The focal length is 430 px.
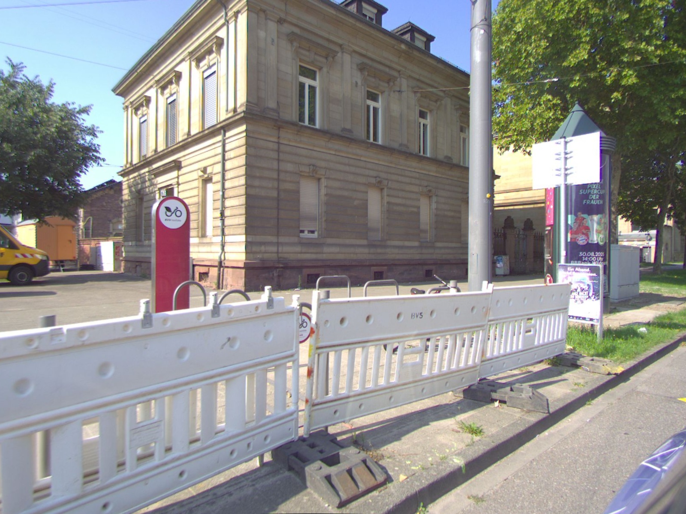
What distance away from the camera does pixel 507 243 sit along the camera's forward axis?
1014 inches

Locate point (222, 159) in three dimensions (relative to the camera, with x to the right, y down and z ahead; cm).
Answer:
(-402, -312, 1392)

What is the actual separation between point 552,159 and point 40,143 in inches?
702

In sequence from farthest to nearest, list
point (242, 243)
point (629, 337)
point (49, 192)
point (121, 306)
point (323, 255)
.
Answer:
point (49, 192)
point (323, 255)
point (242, 243)
point (121, 306)
point (629, 337)

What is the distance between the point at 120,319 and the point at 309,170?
879 cm

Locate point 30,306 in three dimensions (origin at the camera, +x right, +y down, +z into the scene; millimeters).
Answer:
(-7283, 1112, 9462)

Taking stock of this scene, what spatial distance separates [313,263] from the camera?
1488 cm

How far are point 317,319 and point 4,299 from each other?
8.69 m

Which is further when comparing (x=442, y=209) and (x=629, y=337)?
(x=442, y=209)

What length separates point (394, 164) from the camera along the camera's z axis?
18.0 metres

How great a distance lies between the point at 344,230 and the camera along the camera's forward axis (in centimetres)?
1602

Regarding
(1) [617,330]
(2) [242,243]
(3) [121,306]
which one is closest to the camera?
(1) [617,330]

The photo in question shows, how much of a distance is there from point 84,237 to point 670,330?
2995 cm

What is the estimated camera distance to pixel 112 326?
7.00 meters

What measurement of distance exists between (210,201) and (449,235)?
11432mm

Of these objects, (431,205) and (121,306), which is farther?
(431,205)

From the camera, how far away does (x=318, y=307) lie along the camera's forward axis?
978cm

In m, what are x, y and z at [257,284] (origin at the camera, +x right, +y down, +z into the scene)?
(-2.71, 0.84, 13.30)

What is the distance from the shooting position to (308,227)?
49.9ft

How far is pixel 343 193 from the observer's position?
15911mm

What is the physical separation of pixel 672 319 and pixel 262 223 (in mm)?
10579

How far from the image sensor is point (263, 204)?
1350 centimetres

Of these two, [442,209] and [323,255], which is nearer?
[323,255]
